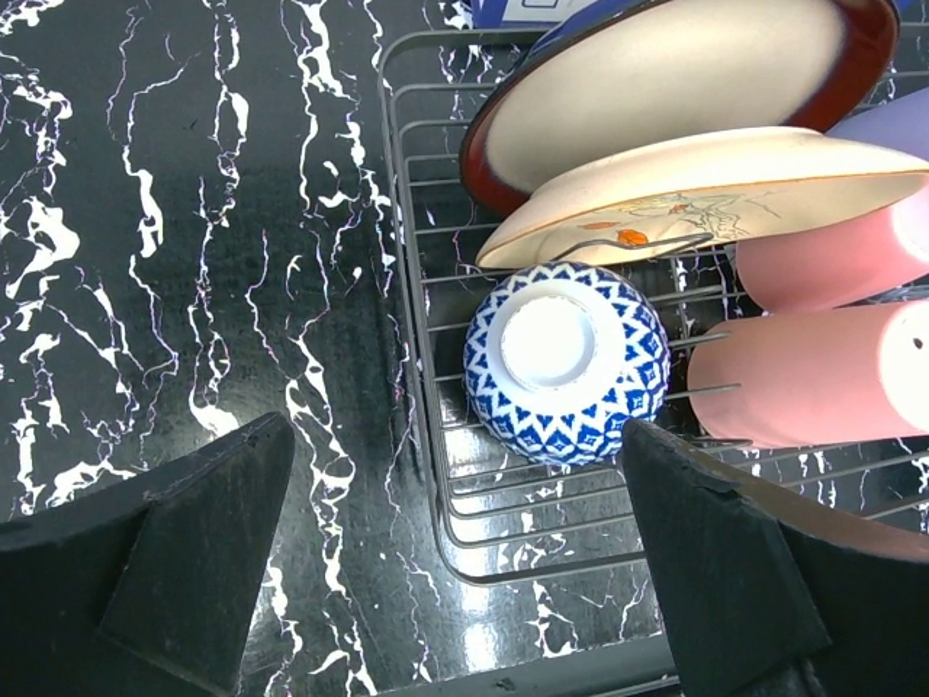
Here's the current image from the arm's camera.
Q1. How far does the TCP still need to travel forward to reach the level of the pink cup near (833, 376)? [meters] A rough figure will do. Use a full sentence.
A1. Along where the gripper points, the separation between its tips and the pink cup near (833, 376) is 0.08 meters.

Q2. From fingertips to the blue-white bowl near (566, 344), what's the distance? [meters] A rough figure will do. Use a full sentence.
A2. Distance from the claw tips to the blue-white bowl is estimated at 0.13 meters.

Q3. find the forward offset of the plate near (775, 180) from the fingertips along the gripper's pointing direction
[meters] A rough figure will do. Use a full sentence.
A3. The forward offset of the plate near (775, 180) from the gripper's fingertips along the gripper's pointing direction is 0.08 meters.

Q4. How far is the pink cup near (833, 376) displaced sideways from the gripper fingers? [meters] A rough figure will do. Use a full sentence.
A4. To line the gripper up with the pink cup near (833, 376), it needs to move 0.18 meters right.

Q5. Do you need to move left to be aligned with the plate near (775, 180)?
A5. nope

